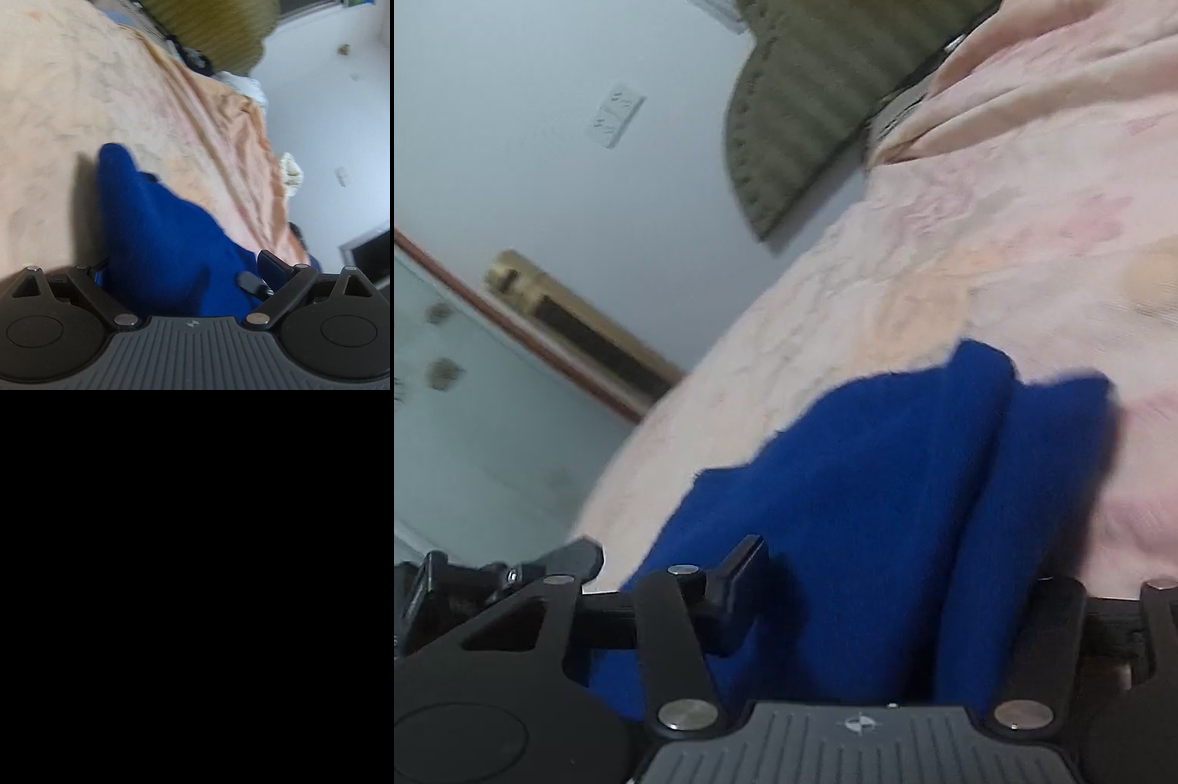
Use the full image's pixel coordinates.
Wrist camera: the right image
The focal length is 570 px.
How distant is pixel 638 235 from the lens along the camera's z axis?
1492 millimetres

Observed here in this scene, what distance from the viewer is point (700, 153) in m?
1.355

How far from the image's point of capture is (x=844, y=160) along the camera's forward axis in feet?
4.317

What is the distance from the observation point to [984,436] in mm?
111

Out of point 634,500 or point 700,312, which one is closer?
point 634,500

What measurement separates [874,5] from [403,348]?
1504 mm

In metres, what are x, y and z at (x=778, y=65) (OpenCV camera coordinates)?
(-0.038, -0.763, 1.179)

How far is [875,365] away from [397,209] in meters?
1.935

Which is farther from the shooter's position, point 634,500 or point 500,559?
point 500,559

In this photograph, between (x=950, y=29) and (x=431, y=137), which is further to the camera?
(x=431, y=137)

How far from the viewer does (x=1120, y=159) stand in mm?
173

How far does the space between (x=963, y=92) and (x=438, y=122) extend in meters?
1.682

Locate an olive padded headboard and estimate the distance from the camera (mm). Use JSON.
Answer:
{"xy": [835, 49], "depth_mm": 1139}

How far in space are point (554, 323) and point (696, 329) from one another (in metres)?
0.421

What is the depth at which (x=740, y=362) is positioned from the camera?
545 mm

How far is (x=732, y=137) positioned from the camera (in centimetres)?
129.0

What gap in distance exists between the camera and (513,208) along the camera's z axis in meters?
1.481

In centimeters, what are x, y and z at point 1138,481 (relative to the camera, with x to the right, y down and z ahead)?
(7.3, 1.8, 10.1)
